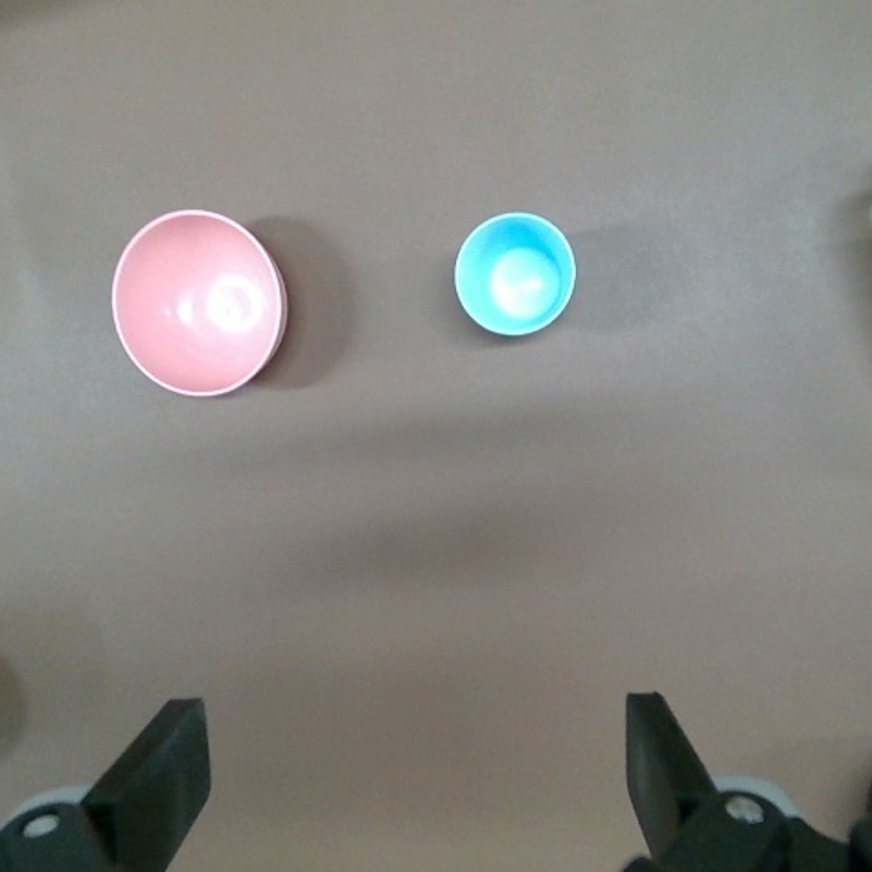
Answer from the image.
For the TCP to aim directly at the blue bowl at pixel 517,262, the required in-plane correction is 53 millimetres to the right and 151 millimetres up.
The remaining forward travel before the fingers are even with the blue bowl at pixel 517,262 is 381 millimetres.
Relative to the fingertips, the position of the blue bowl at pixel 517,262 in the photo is higher.
